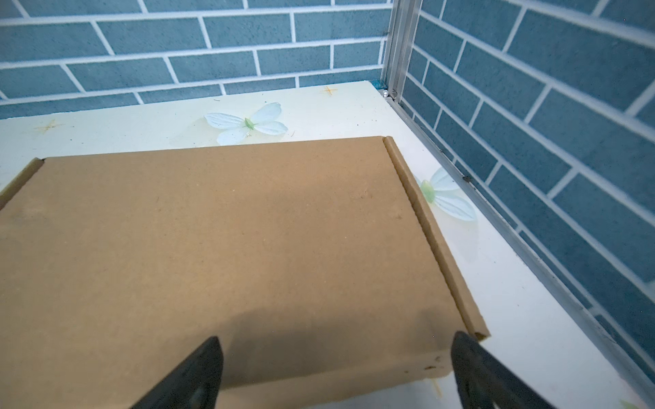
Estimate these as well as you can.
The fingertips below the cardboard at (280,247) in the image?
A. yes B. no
A. yes
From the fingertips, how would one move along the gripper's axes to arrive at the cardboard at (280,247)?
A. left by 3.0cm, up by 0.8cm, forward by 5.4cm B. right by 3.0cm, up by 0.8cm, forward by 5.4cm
A. left by 3.0cm, up by 0.8cm, forward by 5.4cm
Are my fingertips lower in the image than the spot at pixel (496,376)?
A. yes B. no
B. no
